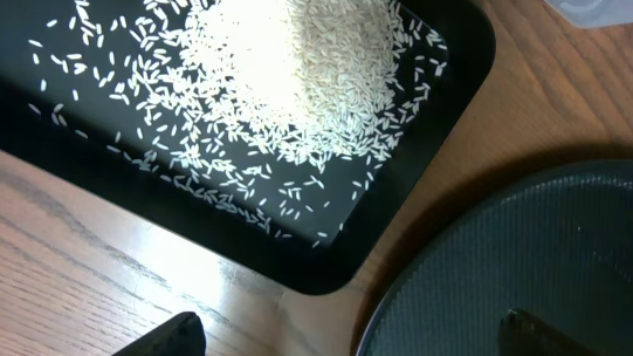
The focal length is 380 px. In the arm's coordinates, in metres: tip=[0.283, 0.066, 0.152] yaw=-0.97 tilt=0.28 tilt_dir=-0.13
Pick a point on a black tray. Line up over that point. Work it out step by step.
Black tray: at (15, 9)
Where the gripper would land: (304, 187)
Gap right in the image ≈ -0.148 m
Gap up in the image ≈ 0.100 m
Image right, in the arm's axes = (cos(yaw), sin(yaw)) = (cos(-0.97), sin(-0.97)) = (0.565, -0.825)
Image up, in the arm's axes = (-sin(yaw), cos(yaw)) = (0.825, 0.565)
Move = gap right · image right + gap up · image up = -0.148 · (0.565, -0.825) + 0.100 · (0.825, 0.565) = (-0.001, 0.179) m
Goal = tip + move = (0.283, 0.066) + (-0.001, 0.179) = (0.282, 0.245) m
Length of the move = √((-0.001)² + 0.179²) = 0.179 m
Lined up to begin with (within 0.02 m)? 0.179 ≥ 0.02, so no
